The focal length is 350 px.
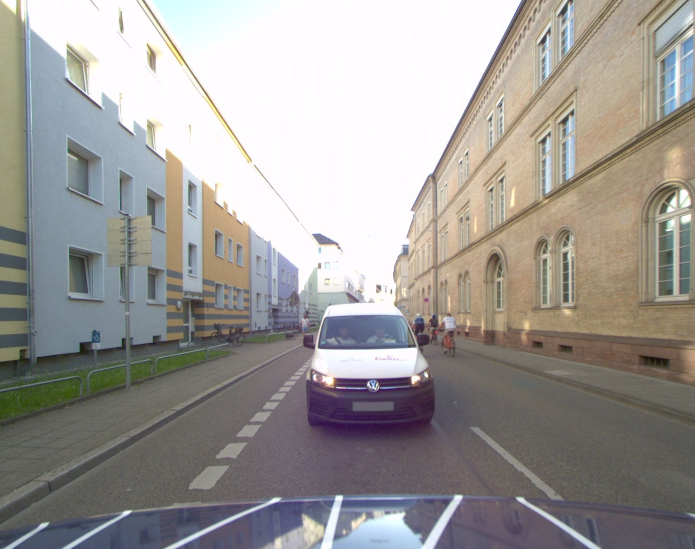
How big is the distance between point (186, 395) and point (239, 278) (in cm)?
1541

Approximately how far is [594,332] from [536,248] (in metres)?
4.60

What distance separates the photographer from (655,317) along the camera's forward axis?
27.7 ft

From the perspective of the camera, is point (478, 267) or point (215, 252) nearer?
point (215, 252)

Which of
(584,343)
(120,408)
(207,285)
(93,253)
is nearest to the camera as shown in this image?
(120,408)

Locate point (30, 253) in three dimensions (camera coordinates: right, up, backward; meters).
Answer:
(-7.09, 0.44, -7.83)

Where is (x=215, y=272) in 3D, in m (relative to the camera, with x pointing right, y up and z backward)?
(-6.84, 0.01, -18.15)

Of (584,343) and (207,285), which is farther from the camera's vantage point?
(207,285)

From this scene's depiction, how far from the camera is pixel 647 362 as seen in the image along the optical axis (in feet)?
28.2

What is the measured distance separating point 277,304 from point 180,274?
16449 mm

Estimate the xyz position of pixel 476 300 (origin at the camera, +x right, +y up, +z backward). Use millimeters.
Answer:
(7660, -1612, -21147)

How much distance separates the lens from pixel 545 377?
9.39m

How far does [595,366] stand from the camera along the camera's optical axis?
10.2 m

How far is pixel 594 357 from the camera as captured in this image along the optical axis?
1032cm

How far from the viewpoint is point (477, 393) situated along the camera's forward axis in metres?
7.49

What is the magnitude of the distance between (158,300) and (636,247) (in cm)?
1517

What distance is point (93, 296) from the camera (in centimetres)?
993

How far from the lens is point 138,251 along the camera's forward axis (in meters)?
7.05

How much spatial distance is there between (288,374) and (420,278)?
98.1 feet

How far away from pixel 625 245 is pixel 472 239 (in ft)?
41.9

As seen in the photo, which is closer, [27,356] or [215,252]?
[27,356]

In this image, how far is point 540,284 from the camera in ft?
46.3

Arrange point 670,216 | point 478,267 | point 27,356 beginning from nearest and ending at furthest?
point 27,356
point 670,216
point 478,267
